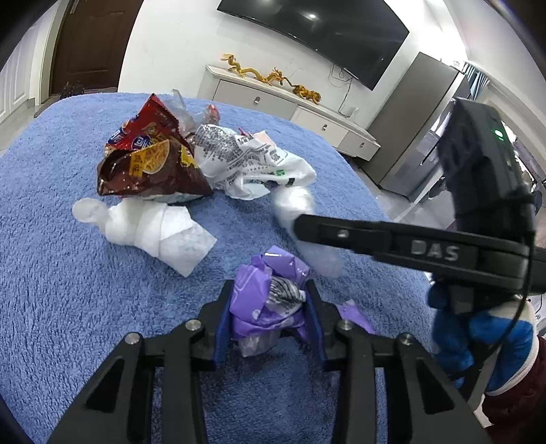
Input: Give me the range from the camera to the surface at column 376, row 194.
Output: 74.8 inches
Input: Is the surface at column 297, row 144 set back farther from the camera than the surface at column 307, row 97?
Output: no
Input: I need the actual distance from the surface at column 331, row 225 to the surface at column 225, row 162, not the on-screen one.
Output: 3.7 inches
